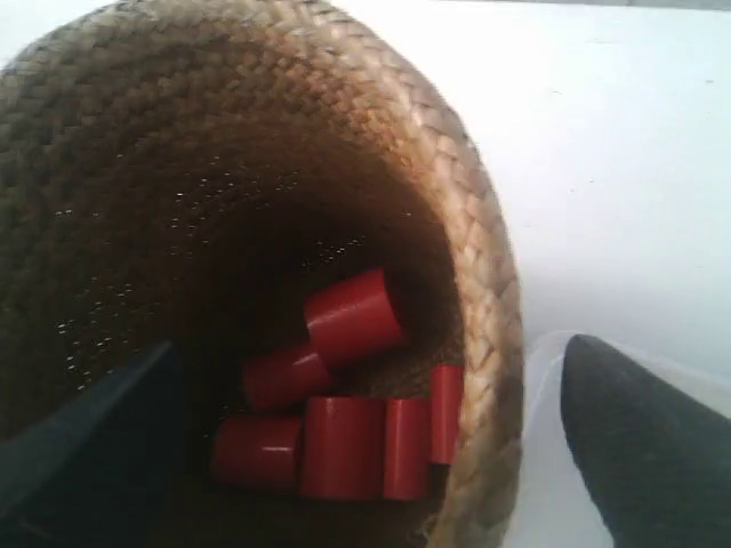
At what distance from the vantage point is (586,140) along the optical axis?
38.9 cm

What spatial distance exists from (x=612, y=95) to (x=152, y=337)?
1.134 ft

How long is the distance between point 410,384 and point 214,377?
0.134 metres

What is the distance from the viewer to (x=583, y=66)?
1.345 ft

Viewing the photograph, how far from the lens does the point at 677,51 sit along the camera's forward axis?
391 millimetres

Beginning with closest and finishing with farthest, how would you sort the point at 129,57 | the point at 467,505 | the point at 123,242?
the point at 467,505
the point at 129,57
the point at 123,242

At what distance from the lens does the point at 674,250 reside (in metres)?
0.348

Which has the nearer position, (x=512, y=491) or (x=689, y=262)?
(x=512, y=491)

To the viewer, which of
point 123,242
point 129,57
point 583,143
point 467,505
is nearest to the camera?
point 467,505

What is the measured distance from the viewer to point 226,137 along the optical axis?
0.269 meters

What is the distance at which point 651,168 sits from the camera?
1.211 feet

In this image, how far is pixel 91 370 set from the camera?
0.312m

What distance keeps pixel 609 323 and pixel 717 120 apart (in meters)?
0.153

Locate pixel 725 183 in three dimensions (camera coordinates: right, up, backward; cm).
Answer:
(22.4, 4.1, -35.2)

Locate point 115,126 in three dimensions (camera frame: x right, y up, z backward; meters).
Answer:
(-0.111, 0.055, -0.253)

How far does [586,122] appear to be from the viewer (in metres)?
0.394

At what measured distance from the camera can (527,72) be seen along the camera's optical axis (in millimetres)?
422

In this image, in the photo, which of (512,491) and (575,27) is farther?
(575,27)

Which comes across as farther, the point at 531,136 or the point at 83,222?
the point at 531,136

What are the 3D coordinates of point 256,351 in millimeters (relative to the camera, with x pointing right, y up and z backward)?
(-76, -71, -396)

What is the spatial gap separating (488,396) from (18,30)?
0.740 meters

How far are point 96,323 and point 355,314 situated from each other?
0.145m

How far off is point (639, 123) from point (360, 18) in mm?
248
